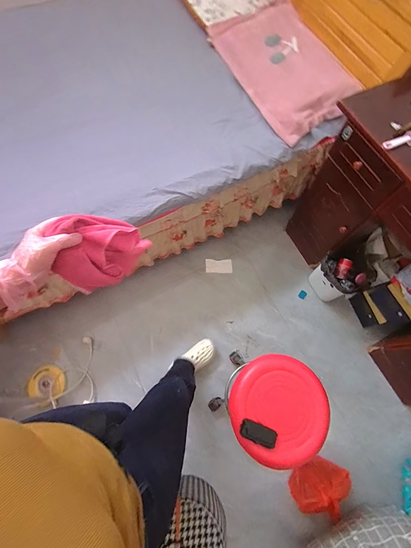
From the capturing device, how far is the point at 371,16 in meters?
1.140

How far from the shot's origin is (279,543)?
1.031 m

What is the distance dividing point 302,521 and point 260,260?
1.215m

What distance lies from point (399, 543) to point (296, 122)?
1621 millimetres

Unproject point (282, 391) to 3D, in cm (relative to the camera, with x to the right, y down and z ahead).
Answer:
(24.2, 36.8, 78.4)

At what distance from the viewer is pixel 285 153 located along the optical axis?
1.128 m

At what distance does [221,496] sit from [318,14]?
2.363 meters

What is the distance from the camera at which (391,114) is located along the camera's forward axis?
1.001 metres

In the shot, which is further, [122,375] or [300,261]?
[300,261]

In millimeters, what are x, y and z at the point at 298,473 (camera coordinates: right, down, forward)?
(421, 903, 1125)

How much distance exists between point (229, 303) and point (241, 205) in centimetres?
52.3

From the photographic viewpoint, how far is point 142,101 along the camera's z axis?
4.731ft

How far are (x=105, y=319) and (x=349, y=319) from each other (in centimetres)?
129.6

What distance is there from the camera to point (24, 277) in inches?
15.73

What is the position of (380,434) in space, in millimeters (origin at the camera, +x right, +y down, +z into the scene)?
(847, 778, 1188)

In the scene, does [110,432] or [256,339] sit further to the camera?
[256,339]

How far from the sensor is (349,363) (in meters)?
1.322

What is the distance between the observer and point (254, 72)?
1263 mm

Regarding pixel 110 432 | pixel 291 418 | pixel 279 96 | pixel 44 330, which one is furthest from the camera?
pixel 44 330

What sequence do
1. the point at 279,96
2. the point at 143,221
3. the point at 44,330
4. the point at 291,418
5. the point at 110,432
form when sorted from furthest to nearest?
the point at 44,330 → the point at 279,96 → the point at 143,221 → the point at 291,418 → the point at 110,432

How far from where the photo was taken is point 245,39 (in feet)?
4.343

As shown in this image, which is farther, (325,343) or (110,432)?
(325,343)

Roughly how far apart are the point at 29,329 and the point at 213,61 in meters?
1.652
